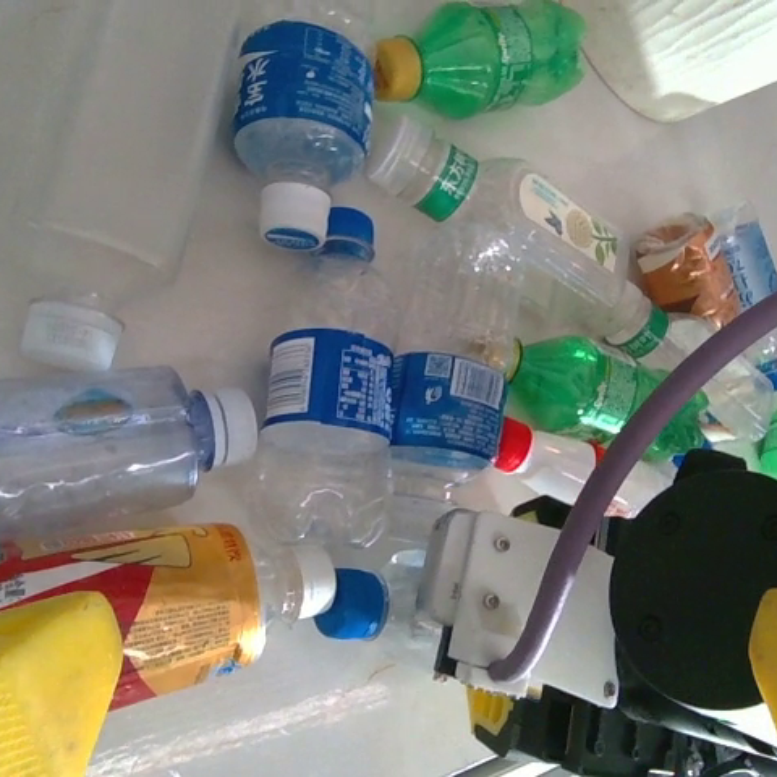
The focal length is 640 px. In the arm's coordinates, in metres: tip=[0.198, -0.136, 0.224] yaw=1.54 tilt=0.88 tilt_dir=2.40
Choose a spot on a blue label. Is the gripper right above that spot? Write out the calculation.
Blue label: pixel (305, 72)
Spot straight below the gripper: (148, 559)
Offset right in the image ≈ 0.048 m
Offset up in the image ≈ 0.199 m
Image right, in the arm's axes = (cos(yaw), sin(yaw)) = (cos(1.54), sin(1.54)) = (0.031, 1.000)
Image up, in the arm's axes = (-sin(yaw), cos(yaw)) = (-1.000, 0.031)
Move = offset right × image right + offset up × image up = 0.048 × (0.031, 1.000) + 0.199 × (-1.000, 0.031) = (-0.198, 0.054) m
Target = tip + move = (0.198, -0.136) + (-0.198, 0.054) = (0.000, -0.082) m
Length of the move = √((-0.198)² + 0.054²) = 0.205 m
Lined up (within 0.02 m)? 0.205 ≥ 0.02, so no
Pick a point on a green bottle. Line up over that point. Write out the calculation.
Green bottle: pixel (492, 57)
Spot straight below the gripper: (148, 559)
Offset right in the image ≈ 0.159 m
Offset up in the image ≈ 0.256 m
Image right, in the arm's axes = (cos(yaw), sin(yaw)) = (cos(1.54), sin(1.54)) = (0.031, 1.000)
Image up, in the arm's axes = (-sin(yaw), cos(yaw)) = (-1.000, 0.031)
Move = offset right × image right + offset up × image up = 0.159 × (0.031, 1.000) + 0.256 × (-1.000, 0.031) = (-0.251, 0.167) m
Target = tip + move = (0.198, -0.136) + (-0.251, 0.167) = (-0.053, 0.031) m
Length of the move = √((-0.251)² + 0.167²) = 0.301 m
Lined up before the move (within 0.02 m)? 0.301 ≥ 0.02, so no
